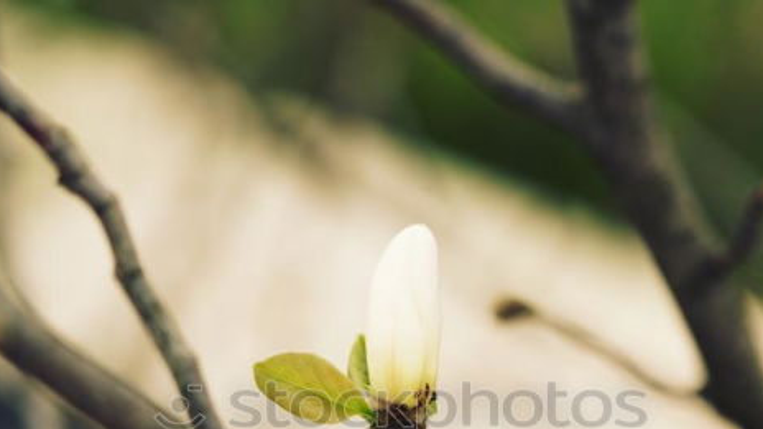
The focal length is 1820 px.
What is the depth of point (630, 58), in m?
0.611
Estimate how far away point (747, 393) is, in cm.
63.4
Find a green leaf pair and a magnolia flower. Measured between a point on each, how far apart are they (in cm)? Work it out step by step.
Green leaf pair: at (316, 385), depth: about 44.7 cm
Magnolia flower: at (405, 321), depth: about 44.4 cm
Difference in the image plane: about 2.7 cm
Depth difference = 44.7 - 44.4 = 0.3 cm
Distance = sqrt(difference in the image plane^2 + depth difference^2) = sqrt(2.7^2 + 0.3^2) = 2.7 cm
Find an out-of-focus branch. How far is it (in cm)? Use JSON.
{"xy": [591, 344], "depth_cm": 62.5}
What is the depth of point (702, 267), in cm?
62.3
